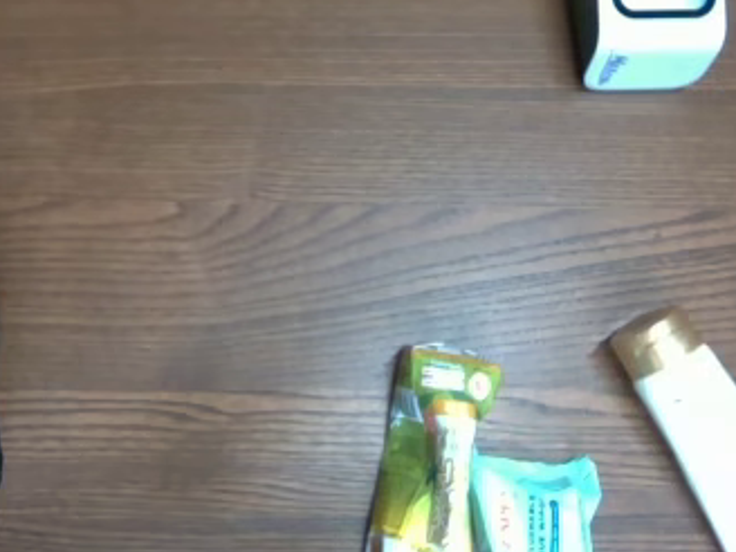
Tell me the gap between the fingertips and the teal wipes packet at x=532, y=499. Answer in inches. Round it. Just the number.
Answer:
14
